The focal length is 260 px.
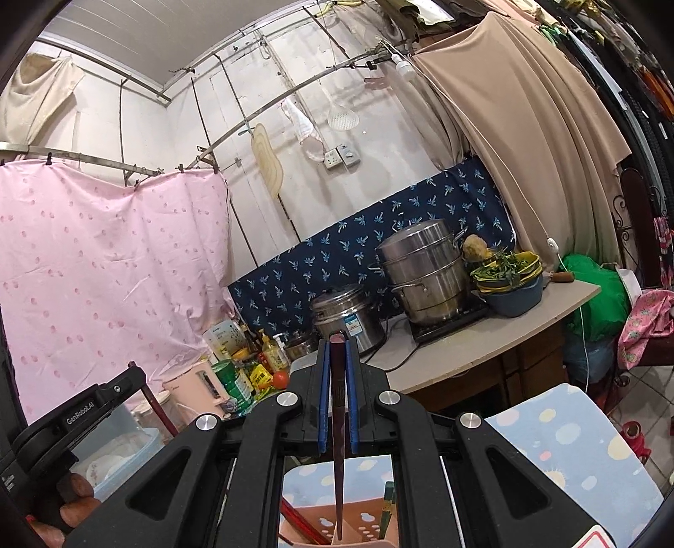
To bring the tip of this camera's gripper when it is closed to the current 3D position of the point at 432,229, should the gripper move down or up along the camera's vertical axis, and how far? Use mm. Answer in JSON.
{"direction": "up", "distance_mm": 208}

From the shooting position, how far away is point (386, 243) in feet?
2.85

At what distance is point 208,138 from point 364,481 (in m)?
1.86

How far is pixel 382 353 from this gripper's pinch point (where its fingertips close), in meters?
0.84

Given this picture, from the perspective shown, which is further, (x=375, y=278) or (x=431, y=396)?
(x=375, y=278)

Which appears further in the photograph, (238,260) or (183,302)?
(238,260)

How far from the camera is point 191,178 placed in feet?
3.77

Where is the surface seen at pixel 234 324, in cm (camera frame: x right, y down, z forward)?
(-57.6, 22.8, 135.5)

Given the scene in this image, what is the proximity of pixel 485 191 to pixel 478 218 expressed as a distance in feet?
0.45

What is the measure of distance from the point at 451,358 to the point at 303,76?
1.64 meters

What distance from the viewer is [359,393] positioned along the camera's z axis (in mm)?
84

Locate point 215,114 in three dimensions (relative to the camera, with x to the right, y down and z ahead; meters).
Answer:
(-0.817, -1.114, 1.320)

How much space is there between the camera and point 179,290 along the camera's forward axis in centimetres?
103.1

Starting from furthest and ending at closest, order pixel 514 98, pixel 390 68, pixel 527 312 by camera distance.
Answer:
pixel 390 68 > pixel 514 98 > pixel 527 312

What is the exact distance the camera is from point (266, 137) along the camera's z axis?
3.317ft

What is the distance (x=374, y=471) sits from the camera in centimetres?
42.4

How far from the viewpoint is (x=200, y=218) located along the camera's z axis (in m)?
1.20

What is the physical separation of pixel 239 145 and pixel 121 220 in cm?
84.2

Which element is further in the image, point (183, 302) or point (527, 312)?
point (183, 302)

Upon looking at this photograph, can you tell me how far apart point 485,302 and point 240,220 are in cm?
129.8

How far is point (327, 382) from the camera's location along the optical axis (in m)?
0.09

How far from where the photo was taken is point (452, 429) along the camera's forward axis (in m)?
0.07

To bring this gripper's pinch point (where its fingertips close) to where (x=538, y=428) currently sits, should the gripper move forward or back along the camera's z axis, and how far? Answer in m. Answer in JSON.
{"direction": "forward", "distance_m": 0.172}

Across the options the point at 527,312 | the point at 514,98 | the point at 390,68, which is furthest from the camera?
the point at 390,68

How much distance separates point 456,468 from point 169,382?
0.84m

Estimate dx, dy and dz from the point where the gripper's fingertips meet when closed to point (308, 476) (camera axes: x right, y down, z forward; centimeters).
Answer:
(-7.1, 40.7, 35.1)

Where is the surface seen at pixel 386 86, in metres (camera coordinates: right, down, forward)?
(0.267, -1.108, 1.148)
